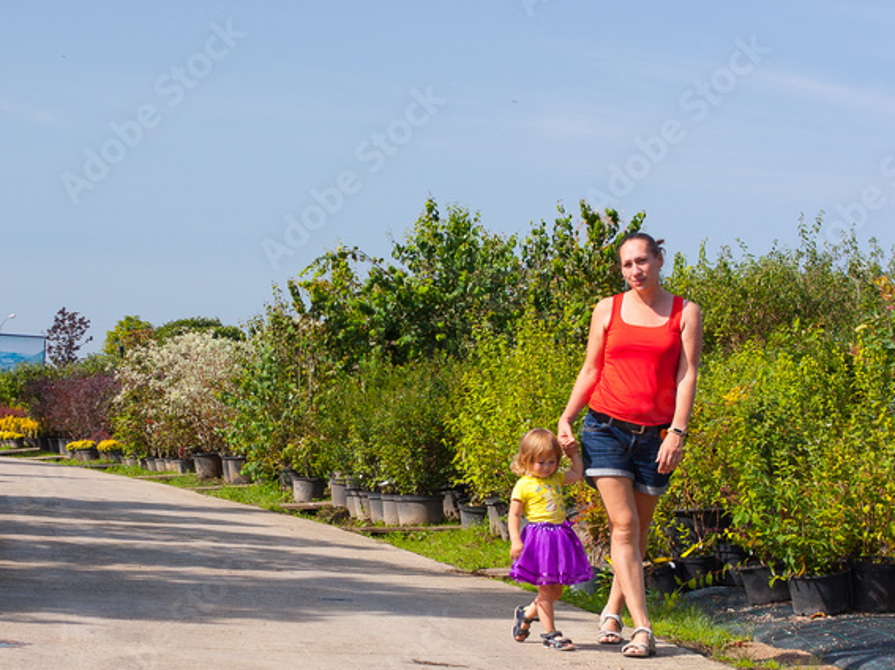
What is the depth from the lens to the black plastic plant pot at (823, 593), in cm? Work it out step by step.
Opposite edges: (789, 591), (851, 591)
True size parallel to the image plane ~ 36.6 cm
Apparent size = 851 - 789 = 62 px
Focal length ~ 1360 px
Distance from the camera = focal length * true size / apparent size = 1360 * 36.6 / 62 = 802.8 cm
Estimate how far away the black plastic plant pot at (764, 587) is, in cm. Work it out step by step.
Opposite edges: (742, 584), (788, 584)
True size parallel to the image plane ~ 29.7 cm
Apparent size = 788 - 742 = 46 px
Distance from the camera = focal length * true size / apparent size = 1360 * 29.7 / 46 = 878.1 cm
